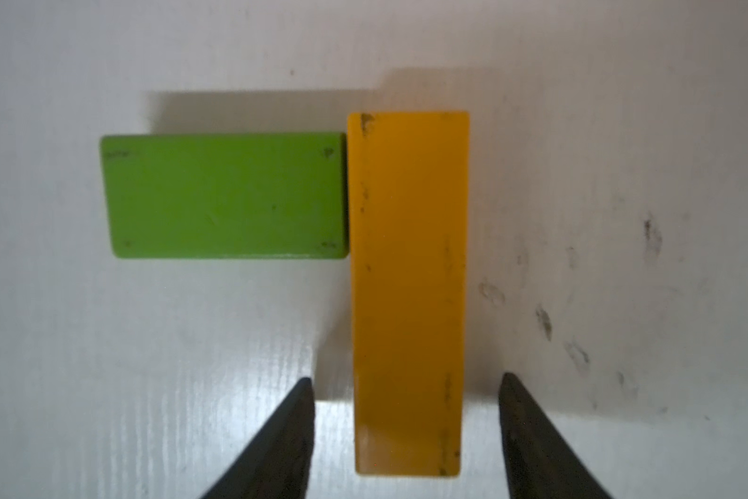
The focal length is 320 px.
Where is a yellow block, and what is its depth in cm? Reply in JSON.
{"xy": [384, 183], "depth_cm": 7.1}
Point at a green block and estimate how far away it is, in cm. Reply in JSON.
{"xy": [205, 197], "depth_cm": 7.4}
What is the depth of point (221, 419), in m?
0.099
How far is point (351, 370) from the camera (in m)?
0.097
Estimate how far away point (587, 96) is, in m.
0.087
